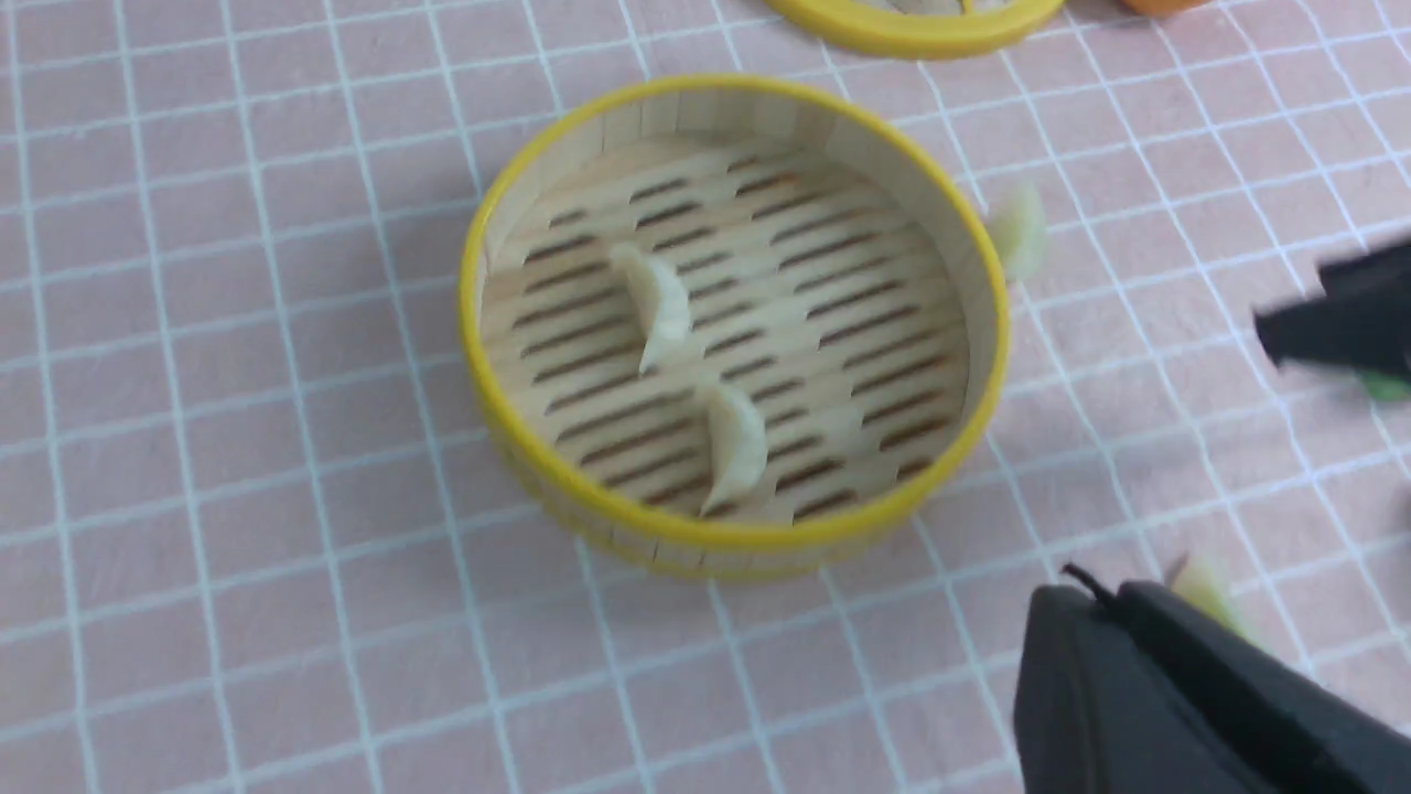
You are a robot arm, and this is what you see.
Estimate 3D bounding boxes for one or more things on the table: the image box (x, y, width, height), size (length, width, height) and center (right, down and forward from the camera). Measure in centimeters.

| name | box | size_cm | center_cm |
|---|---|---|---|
| bamboo steamer basket | [459, 75, 550, 504] | [21.3, 21.2, 6.2] | [1.1, -3.3, 42.1] |

